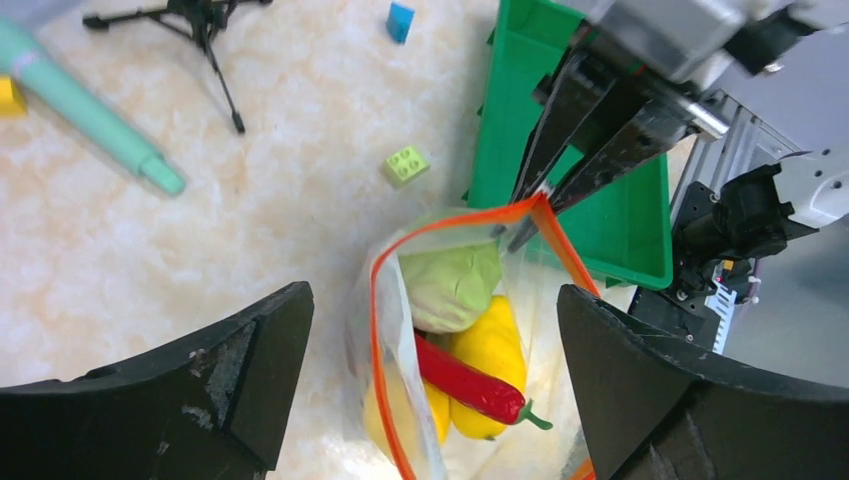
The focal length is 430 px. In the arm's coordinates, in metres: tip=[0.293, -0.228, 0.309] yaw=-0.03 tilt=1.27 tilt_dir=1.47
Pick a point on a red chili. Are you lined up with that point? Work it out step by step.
Red chili: pixel (473, 387)
Going straight down, the gripper lands at: (358, 372)
Gap right in the image ≈ 0.064 m
Gap up in the image ≈ -0.020 m
Image right, in the arm's axes = (cos(yaw), sin(yaw)) = (cos(-0.03), sin(-0.03)) = (1.000, -0.030)
Image up, in the arm's axes = (-sin(yaw), cos(yaw)) = (0.030, 1.000)
Move = gap right × image right + gap up × image up = 0.064 × (1.000, -0.030) + (-0.020) × (0.030, 1.000) = (0.063, -0.022) m
Goal = tip + move = (0.293, -0.228) + (0.063, -0.022) = (0.356, -0.250) m
Length of the move = √(0.063² + (-0.022)²) = 0.067 m
Lined up (within 0.02 m)? 0.067 ≥ 0.02, so no
